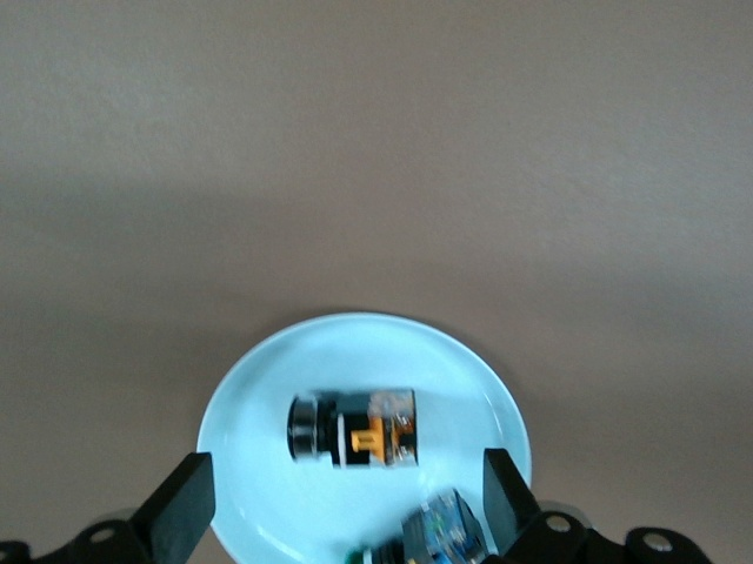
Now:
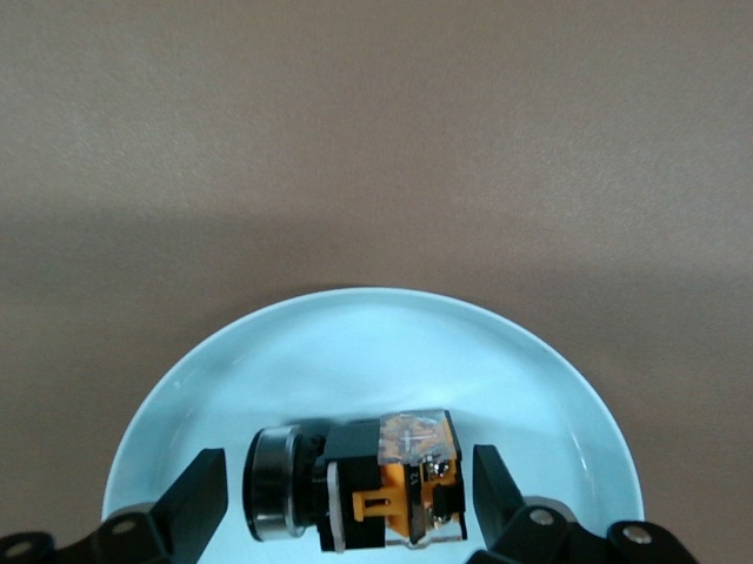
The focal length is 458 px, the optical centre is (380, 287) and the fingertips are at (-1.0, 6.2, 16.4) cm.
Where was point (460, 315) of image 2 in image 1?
[422, 331]
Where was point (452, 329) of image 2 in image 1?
[418, 339]
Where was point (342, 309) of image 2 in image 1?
[349, 325]
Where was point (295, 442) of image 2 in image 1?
[318, 404]
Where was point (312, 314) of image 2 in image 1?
[330, 327]
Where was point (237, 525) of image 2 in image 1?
[283, 450]
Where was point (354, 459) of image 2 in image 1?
[354, 415]
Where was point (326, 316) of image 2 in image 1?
[338, 329]
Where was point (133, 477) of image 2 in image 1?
[217, 419]
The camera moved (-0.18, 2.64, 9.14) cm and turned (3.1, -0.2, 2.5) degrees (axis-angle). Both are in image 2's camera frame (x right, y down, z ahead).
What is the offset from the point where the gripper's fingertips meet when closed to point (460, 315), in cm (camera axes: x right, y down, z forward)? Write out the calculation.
Match in image 1: (422, 331)
Lens distortion: small
With the camera's turn undone = (422, 331) rotated by (-3.1, 0.2, -2.5) degrees = (426, 354)
Shift in y = 354 - 315 = 39 px
Pixels from centre = 354 - 287 = 67 px
Depth = (focal length * move down - pixels from centre * move ahead) / shift = (458 * 2.64 - 67 * 9.14) / 39 = (1209.12 - 612.38) / 39 = 596.74 / 39 = 15.3 cm
Right of the camera = (x - centre x) * depth / focal length = (460 - 380) * 15.3 / 458 = 2.7 cm
Down from the camera = (y - centre y) * depth / focal length = (315 - 287) * 15.3 / 458 = 0.9 cm
From the fingertips = (right, down, depth) - fingertips = (2.7, 0.9, 15.3) - (-1.0, 6.2, 16.4) = (3.7, -5.3, -1.1) cm
Between the fingers? no
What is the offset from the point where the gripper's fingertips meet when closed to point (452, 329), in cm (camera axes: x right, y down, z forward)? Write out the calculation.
Match in image 1: (418, 339)
Lens distortion: small
With the camera's turn undone = (418, 339) rotated by (-3.1, 0.2, -2.5) degrees = (423, 363)
Shift in y = 363 - 329 = 34 px
Pixels from centre = 363 - 287 = 76 px
Depth = (focal length * move down - pixels from centre * move ahead) / shift = (458 * 2.64 - 76 * 9.14) / 34 = (1209.12 - 694.64) / 34 = 514.48 / 34 = 15.1 cm
Right of the camera = (x - centre x) * depth / focal length = (452 - 380) * 15.1 / 458 = 2.4 cm
Down from the camera = (y - centre y) * depth / focal length = (329 - 287) * 15.1 / 458 = 1.4 cm
From the fingertips = (right, down, depth) - fingertips = (2.4, 1.4, 15.1) - (-1.0, 6.2, 16.4) = (3.4, -4.8, -1.3) cm
Between the fingers? no
